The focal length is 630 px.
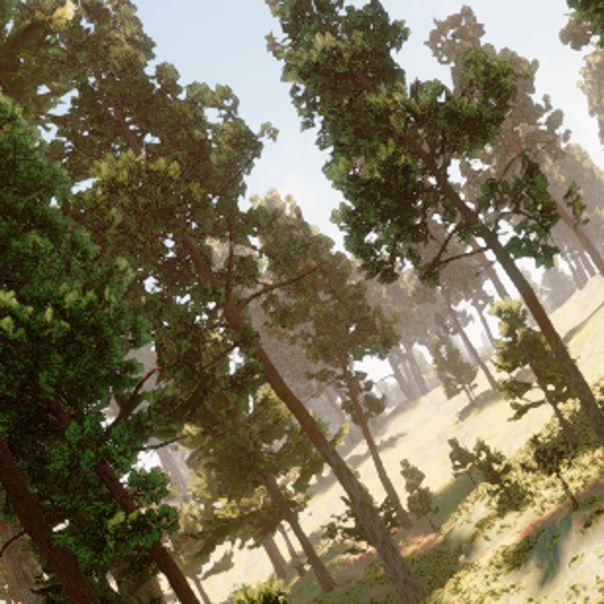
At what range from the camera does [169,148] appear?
36.4 meters

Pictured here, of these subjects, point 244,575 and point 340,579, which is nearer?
point 340,579

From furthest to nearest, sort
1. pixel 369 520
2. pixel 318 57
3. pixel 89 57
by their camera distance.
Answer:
pixel 89 57 > pixel 369 520 > pixel 318 57

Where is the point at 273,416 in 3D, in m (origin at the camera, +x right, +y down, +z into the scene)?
(-1.79, 7.76, 41.75)

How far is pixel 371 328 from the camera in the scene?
1733 inches

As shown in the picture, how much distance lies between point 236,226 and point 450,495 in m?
23.1

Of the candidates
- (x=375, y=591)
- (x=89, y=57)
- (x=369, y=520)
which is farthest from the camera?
(x=89, y=57)

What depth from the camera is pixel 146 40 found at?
37907 millimetres

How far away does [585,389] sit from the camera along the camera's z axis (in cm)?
2222

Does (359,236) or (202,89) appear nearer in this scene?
(359,236)

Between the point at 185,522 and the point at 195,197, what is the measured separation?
40224 millimetres

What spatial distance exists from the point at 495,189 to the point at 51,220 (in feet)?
49.9

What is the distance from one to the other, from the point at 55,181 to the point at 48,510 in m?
11.8

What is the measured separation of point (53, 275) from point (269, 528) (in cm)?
2484

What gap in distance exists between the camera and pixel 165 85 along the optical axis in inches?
1437

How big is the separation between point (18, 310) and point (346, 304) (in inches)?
1199

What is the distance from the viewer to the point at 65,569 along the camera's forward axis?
17.5m

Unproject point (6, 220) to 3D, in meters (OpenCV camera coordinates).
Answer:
(-9.18, -2.28, 22.51)

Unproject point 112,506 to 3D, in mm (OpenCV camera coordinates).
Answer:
(-4920, 5445, 16610)

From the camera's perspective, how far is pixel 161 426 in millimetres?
27924

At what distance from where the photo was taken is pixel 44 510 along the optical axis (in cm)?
2413

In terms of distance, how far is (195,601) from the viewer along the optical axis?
1864 centimetres

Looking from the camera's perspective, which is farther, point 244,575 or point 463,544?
point 244,575
